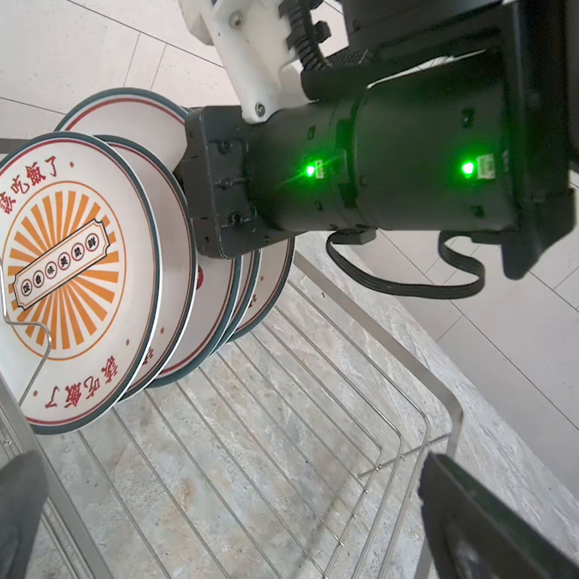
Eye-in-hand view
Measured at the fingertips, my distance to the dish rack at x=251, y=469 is 28 cm.
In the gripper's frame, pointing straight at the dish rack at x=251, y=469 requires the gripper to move down.
